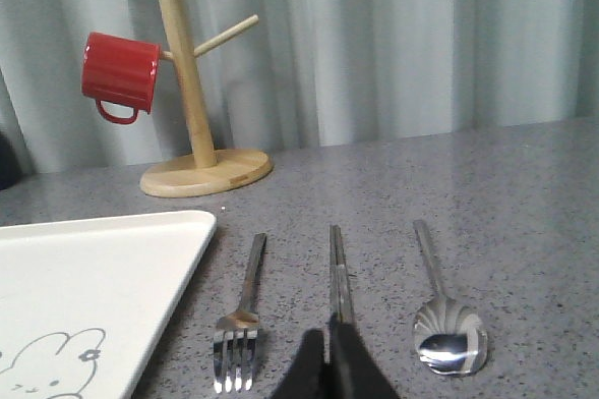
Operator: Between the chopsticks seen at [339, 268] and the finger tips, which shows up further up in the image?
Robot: the chopsticks seen at [339, 268]
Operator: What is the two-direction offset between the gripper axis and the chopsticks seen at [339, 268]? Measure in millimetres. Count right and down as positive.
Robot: 8, 78
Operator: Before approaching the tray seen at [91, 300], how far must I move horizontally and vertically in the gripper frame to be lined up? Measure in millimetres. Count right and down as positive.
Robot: -160, 95
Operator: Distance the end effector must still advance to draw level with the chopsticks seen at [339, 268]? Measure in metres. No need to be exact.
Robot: 0.22
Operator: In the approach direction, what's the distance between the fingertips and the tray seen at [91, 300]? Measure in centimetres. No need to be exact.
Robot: 20
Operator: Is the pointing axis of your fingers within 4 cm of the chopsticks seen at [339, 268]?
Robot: no
